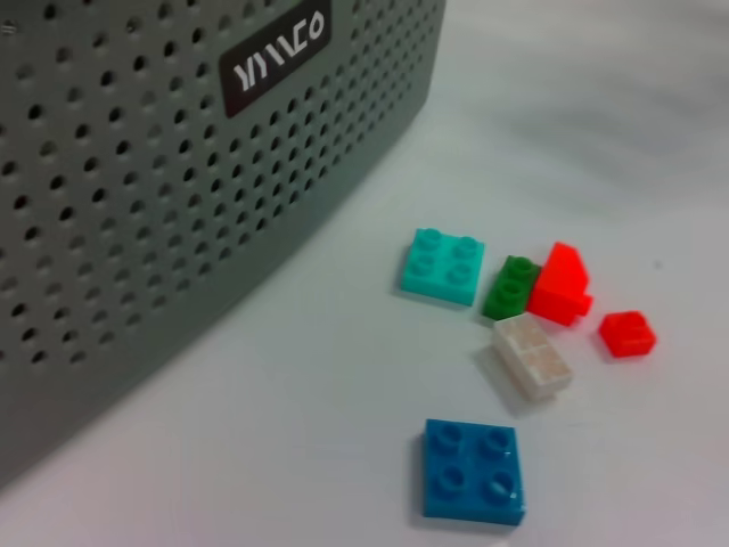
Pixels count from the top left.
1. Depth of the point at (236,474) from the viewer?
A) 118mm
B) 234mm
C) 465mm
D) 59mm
B) 234mm
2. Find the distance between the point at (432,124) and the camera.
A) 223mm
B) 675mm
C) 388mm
C) 388mm
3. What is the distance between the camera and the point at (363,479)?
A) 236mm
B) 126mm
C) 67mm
A) 236mm
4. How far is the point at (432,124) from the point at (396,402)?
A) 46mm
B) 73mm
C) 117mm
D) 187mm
D) 187mm
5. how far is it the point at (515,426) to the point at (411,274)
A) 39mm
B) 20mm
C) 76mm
C) 76mm
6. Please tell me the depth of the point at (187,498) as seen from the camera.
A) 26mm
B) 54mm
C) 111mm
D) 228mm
D) 228mm
